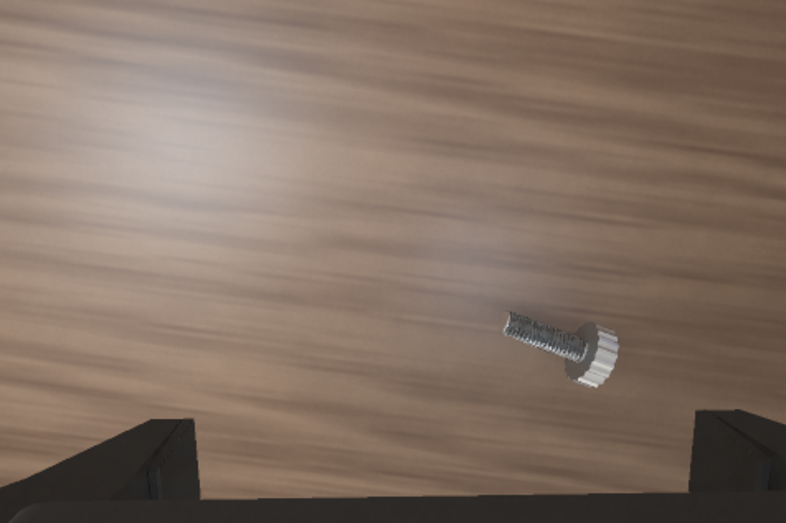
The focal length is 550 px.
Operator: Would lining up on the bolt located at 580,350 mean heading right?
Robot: Yes.
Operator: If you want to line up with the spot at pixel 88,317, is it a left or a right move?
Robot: The answer is left.
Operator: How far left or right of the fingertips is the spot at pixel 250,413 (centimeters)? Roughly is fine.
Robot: Looks like 6cm left.
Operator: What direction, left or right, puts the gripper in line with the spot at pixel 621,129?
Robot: Right, I think.
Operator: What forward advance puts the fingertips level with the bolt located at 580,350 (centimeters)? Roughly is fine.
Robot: 6cm forward.
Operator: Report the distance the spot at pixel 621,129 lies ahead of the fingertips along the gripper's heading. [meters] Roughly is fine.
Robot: Roughly 0.07m.
